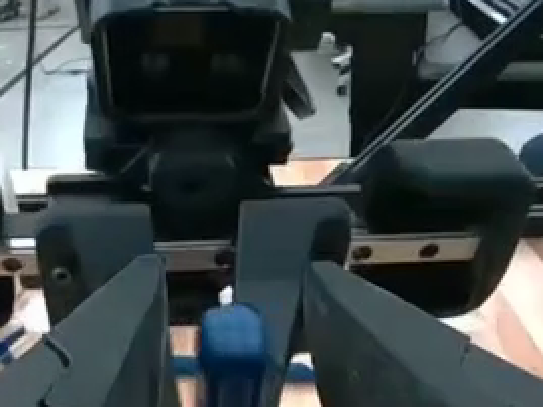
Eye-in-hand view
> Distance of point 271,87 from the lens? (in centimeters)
18.1 cm
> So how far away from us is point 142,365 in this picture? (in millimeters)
82 mm
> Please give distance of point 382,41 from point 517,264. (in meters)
0.411 m
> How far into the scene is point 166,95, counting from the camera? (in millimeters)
177 mm
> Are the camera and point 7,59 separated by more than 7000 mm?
no
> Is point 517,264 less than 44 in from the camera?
yes
